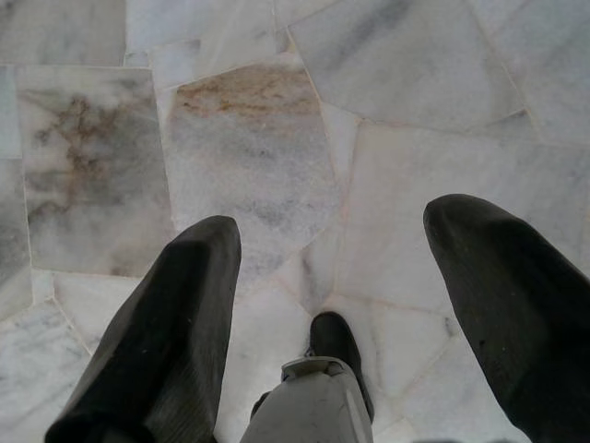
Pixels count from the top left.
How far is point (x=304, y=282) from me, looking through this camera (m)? 0.653 metres.
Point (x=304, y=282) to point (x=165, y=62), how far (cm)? 52.1 centimetres.
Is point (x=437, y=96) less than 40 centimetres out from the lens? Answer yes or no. No.
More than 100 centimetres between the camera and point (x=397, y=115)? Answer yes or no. No.
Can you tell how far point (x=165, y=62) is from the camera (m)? 0.753 metres.
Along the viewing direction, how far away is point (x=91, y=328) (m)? 0.704 metres.
